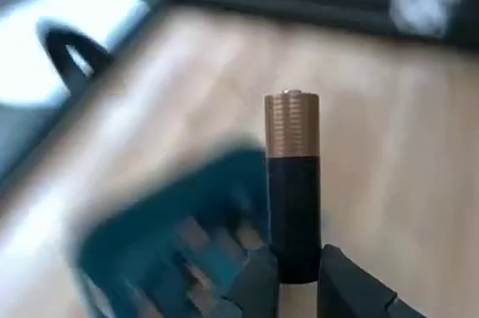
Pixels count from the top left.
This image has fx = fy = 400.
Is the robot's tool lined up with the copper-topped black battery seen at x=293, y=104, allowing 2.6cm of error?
No
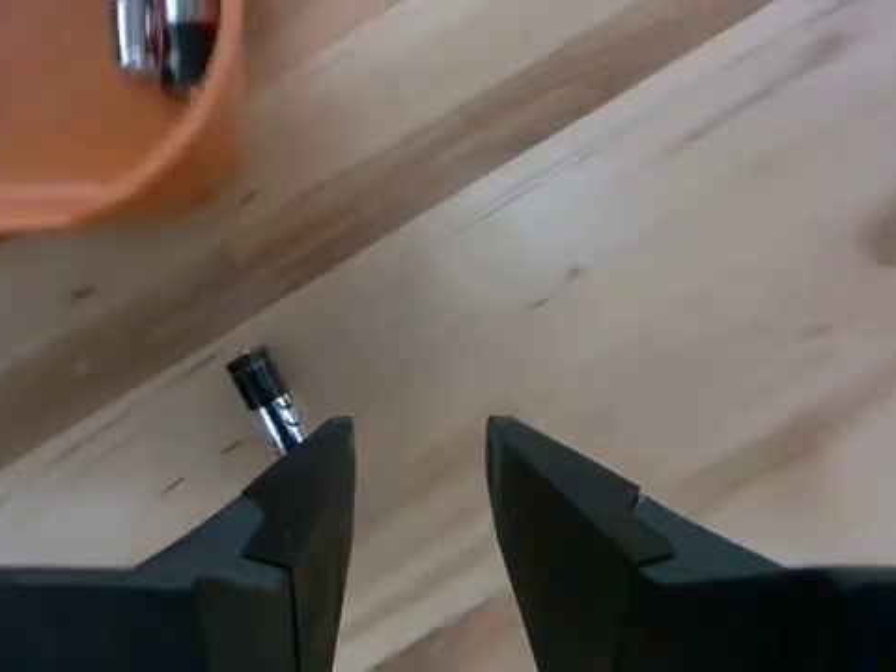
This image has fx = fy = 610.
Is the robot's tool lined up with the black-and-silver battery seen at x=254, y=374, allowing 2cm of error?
No
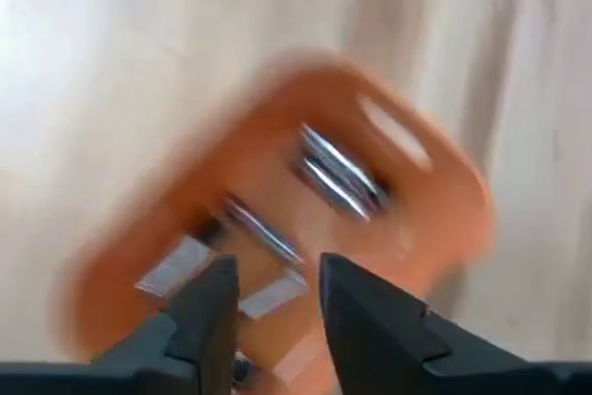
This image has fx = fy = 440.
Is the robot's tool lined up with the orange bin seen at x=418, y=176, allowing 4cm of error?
No
